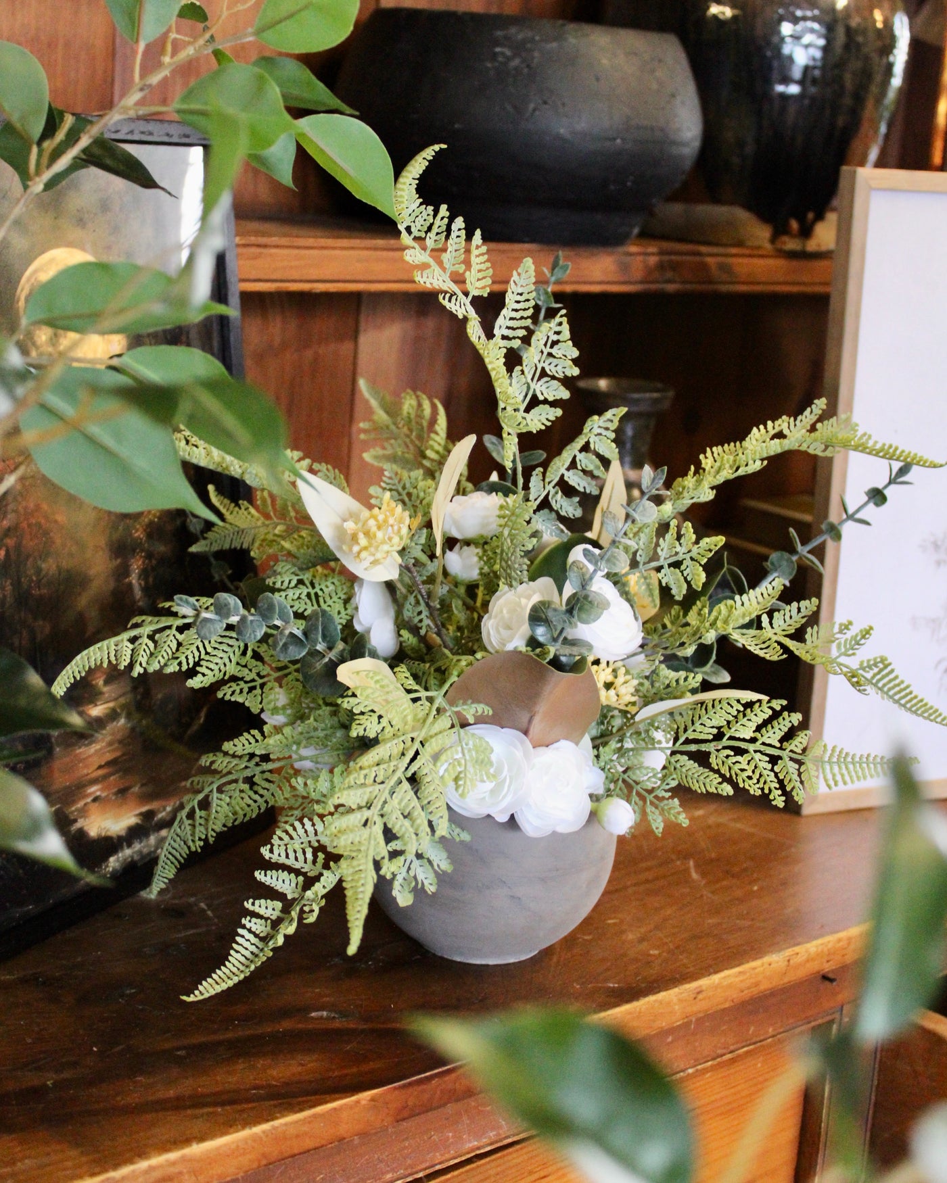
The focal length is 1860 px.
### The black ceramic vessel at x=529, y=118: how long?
I'd put the black ceramic vessel at x=529, y=118 at 28.3 centimeters.

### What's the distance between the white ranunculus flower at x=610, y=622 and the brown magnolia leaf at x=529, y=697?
About 6.7 centimeters, straight-line.

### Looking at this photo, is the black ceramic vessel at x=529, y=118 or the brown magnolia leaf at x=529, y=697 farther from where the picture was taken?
the black ceramic vessel

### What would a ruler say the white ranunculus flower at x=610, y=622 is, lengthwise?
About 7.5 centimeters.

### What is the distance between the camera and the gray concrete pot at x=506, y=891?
Roughly 119.4 centimeters.

